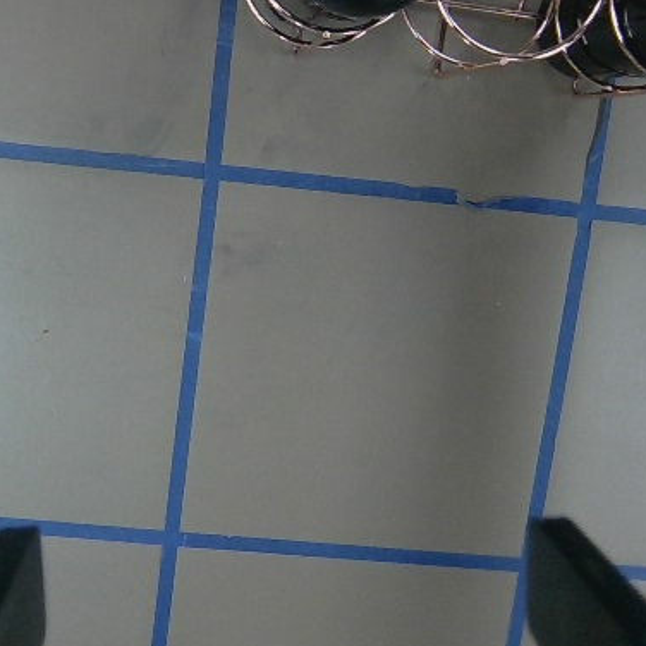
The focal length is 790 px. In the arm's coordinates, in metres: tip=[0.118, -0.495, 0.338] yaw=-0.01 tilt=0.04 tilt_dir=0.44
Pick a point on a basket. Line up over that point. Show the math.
Basket: at (490, 6)
Where the gripper would land: (220, 299)
Offset right in the picture ≈ 0.164 m
Offset up in the picture ≈ 0.178 m
Picture right, in the arm's axes = (cos(yaw), sin(yaw)) = (cos(-0.01), sin(-0.01)) = (1.000, -0.010)
Picture up, in the arm's axes = (-sin(yaw), cos(yaw)) = (0.010, 1.000)
Move = offset right × picture right + offset up × picture up = 0.164 × (1.000, -0.010) + 0.178 × (0.010, 1.000) = (0.166, 0.176) m
Goal = tip + move = (0.118, -0.495) + (0.166, 0.176) = (0.284, -0.319) m
Distance to move = √(0.166² + 0.176²) = 0.242 m
Lined up before the move (within 0.02 m)? 0.242 ≥ 0.02, so no
